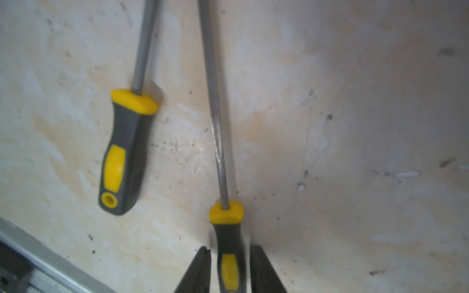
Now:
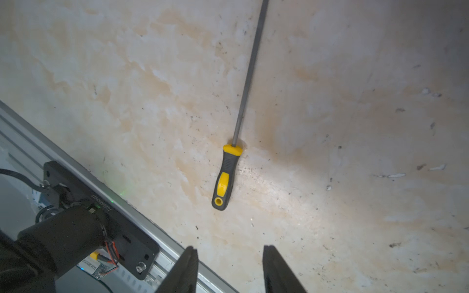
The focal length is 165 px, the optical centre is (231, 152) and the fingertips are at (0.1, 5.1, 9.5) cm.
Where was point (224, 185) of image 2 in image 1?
[118, 170]
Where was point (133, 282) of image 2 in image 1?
out of view
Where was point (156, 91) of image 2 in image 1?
out of view
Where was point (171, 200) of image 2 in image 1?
[38, 190]
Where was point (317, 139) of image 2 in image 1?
[293, 98]
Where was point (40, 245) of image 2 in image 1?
out of view
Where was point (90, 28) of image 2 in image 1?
out of view
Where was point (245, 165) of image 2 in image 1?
[164, 138]
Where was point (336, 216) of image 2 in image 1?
[305, 231]
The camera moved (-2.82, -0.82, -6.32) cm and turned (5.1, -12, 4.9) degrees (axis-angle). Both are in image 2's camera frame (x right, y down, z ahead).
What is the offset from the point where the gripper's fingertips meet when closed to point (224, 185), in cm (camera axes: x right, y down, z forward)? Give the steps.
In image 1: (118, 170)
Lens distortion: small
Corrected for the turn = (118, 170) rotated by (-5.1, 12, -4.9) degrees = (164, 190)
Parallax in x = 164 - 224 = -60 px
Pixels from centre = 164 - 231 = -67 px
Depth = (focal length × move right - pixels from centre × move ahead) / parallax = (165 × (-2.82) - (-67) × (-6.32)) / (-60) = (-465.3 - 423.44) / (-60) = -888.74 / (-60) = 14.8 cm
Right of the camera ≈ -0.6 cm
Down from the camera ≈ 2.7 cm
From the fingertips = (right, down, depth) - fingertips = (-0.6, 2.7, 14.8) - (0.1, 5.1, 9.5) = (-0.7, -2.4, 5.3) cm
Between the fingers? no
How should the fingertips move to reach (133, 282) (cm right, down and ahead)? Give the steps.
In image 1: out of view, so can't triangulate
Depth ≈ 25.1 cm
Right of the camera ≈ -15.0 cm
Down from the camera ≈ 18.6 cm
From the fingertips = (right, down, depth) - fingertips = (-15.0, 18.6, 25.1) - (0.1, 5.1, 9.5) = (-15.1, 13.5, 15.6) cm
Between the fingers? no
